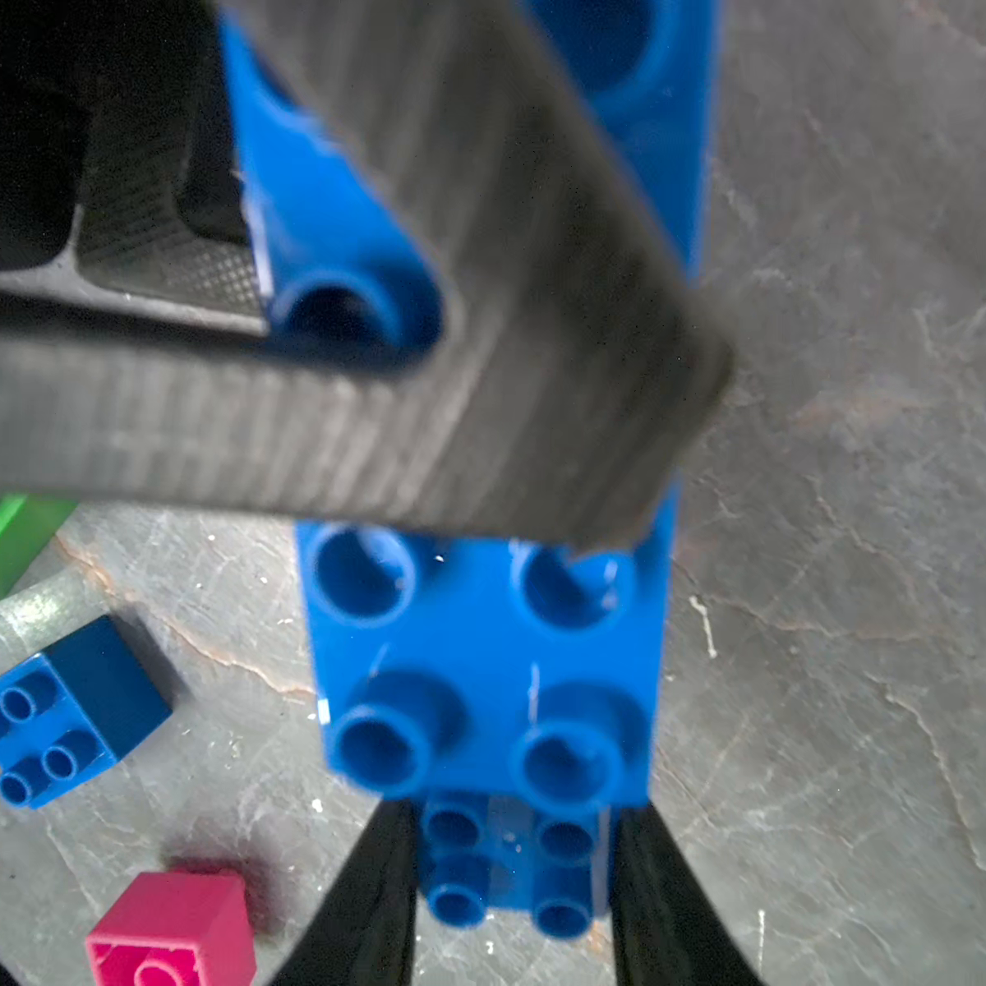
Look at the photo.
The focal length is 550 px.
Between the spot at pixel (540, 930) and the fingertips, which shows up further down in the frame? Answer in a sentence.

The spot at pixel (540, 930) is further down in the frame.

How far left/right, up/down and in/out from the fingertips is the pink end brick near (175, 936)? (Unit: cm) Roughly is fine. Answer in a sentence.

9 cm to the left, 7 cm down and 2 cm forward to get there.

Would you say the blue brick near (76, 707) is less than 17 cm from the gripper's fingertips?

yes

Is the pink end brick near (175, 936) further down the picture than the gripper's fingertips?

Yes.

